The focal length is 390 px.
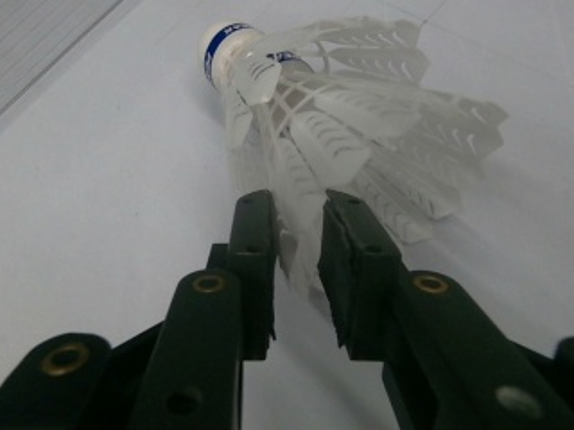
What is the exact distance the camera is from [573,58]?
0.138 meters

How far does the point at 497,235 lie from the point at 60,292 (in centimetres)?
14.9

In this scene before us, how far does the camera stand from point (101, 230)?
0.144 meters

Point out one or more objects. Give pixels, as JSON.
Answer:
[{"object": "white feather shuttlecock", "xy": [354, 115]}]

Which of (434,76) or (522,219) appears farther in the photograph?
(434,76)

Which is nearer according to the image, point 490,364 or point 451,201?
point 490,364

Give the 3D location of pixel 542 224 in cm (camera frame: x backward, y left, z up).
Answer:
(-12.0, -7.6, -0.3)

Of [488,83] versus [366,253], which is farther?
[488,83]

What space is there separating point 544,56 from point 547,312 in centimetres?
8.9

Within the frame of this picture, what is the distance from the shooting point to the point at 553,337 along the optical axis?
0.110 meters

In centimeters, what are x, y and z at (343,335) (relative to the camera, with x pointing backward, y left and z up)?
(-8.0, -1.1, -2.5)

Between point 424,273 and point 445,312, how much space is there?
0.039ft

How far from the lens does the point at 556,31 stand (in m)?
0.142

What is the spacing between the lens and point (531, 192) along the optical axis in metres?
0.124

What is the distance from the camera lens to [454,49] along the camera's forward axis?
14.7 centimetres

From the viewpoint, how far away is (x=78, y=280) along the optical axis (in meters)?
0.138

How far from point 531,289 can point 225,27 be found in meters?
0.128

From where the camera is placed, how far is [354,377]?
4.47 inches
